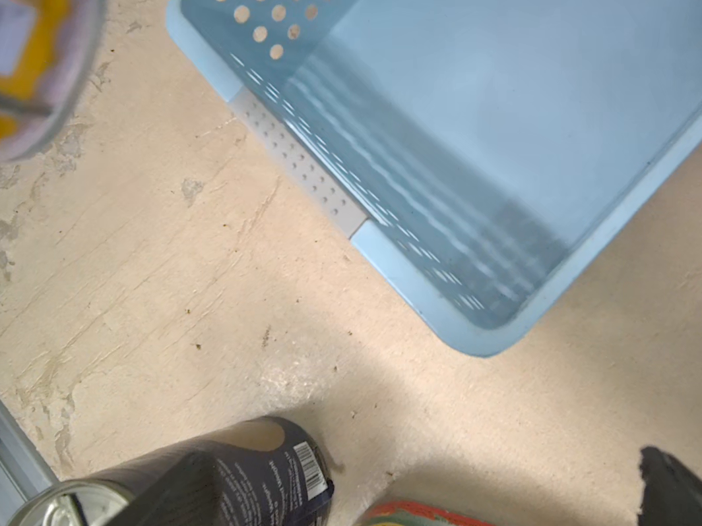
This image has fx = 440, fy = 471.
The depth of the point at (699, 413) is 182 mm.
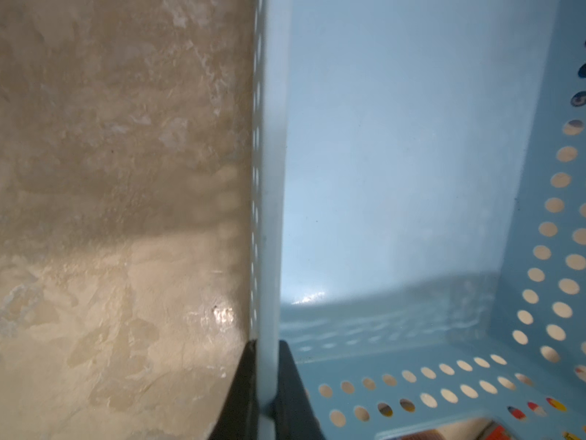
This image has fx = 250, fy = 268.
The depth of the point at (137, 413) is 142 mm.
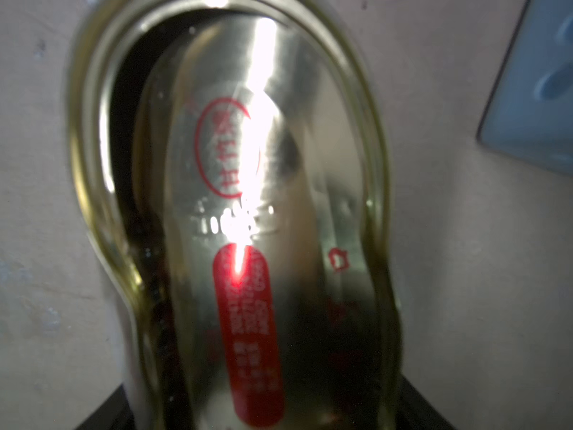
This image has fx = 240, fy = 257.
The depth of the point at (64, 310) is 99 mm.
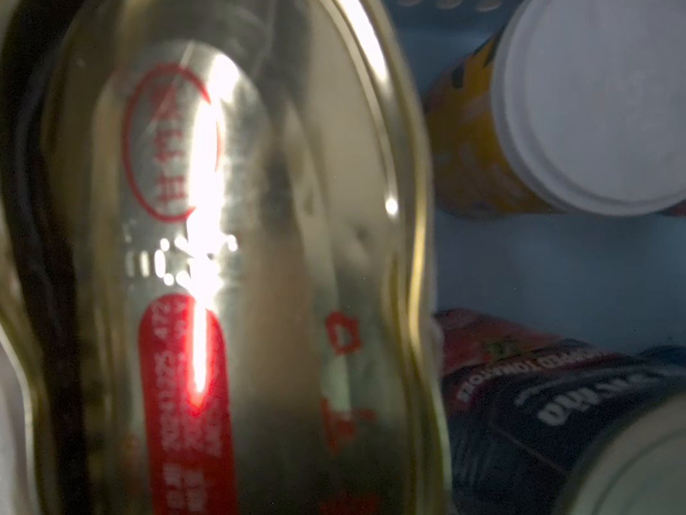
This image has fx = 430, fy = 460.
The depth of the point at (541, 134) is 136 mm.
